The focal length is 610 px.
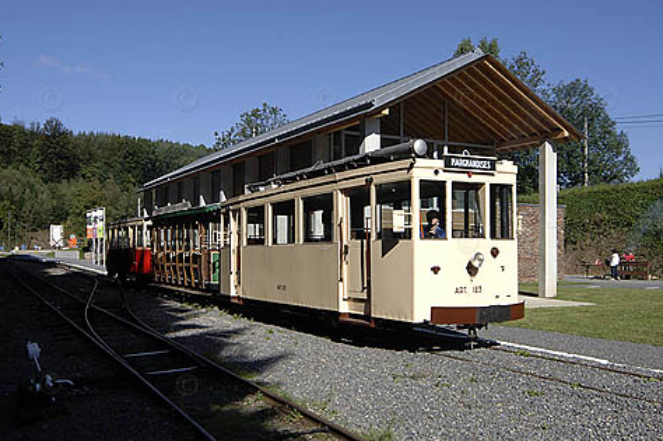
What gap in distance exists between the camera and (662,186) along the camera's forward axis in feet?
99.4

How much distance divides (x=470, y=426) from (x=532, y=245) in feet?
73.3

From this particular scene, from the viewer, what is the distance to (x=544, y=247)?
18497 millimetres

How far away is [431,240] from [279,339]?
378 centimetres

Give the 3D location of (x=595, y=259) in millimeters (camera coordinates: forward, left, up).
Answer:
(32772, -14143, -2107)

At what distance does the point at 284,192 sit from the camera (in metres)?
12.4

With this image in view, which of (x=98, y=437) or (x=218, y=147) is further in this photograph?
(x=218, y=147)

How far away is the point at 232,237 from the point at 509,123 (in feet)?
26.6

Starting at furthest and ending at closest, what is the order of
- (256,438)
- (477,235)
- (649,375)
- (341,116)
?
(341,116) → (477,235) → (649,375) → (256,438)

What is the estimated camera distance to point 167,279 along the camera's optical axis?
784 inches

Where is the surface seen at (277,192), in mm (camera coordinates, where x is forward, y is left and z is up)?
(12668, 1121, 580)

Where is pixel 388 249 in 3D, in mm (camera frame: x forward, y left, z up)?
(9618, -894, -465)

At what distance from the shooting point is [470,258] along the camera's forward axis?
9559 millimetres

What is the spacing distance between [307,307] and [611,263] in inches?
885

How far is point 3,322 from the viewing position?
13.7 metres

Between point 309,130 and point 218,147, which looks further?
point 218,147

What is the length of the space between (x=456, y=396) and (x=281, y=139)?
1037 cm

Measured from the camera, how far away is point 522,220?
26.5m

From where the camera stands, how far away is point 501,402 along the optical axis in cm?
676

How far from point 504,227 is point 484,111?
22.0 feet

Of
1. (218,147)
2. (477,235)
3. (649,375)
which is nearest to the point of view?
(649,375)

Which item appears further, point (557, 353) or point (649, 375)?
point (557, 353)

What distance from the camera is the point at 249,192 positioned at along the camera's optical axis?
1551cm
